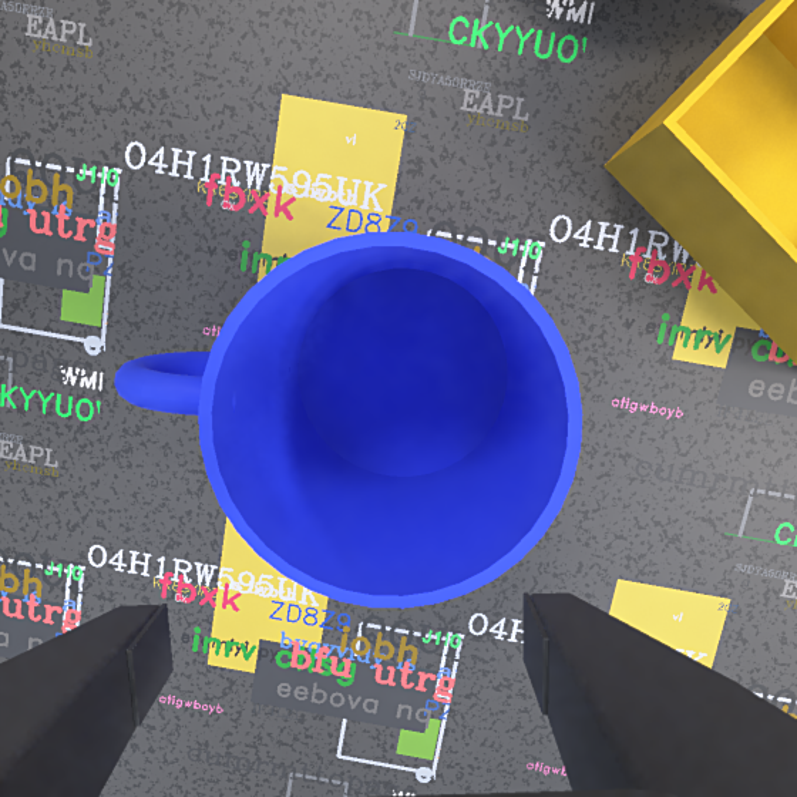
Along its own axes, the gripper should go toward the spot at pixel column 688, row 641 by 13 cm right and 8 cm down.
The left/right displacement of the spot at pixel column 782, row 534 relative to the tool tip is 16 cm right.
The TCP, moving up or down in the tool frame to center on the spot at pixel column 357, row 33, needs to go 15 cm up.
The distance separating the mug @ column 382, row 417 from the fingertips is 13 cm.
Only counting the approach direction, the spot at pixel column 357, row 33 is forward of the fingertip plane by 13 cm.
